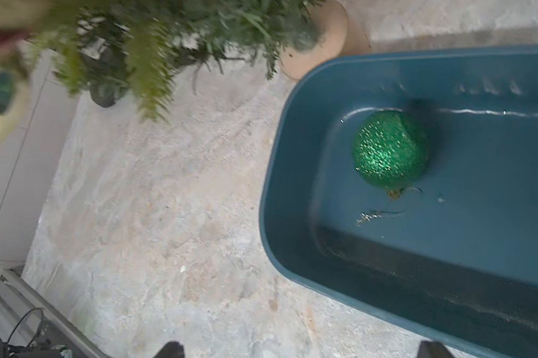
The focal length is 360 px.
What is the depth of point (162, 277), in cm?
43.8
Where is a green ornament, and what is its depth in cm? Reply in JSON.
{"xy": [388, 149], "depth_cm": 26.7}
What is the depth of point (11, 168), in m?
0.677
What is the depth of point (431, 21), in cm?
32.4
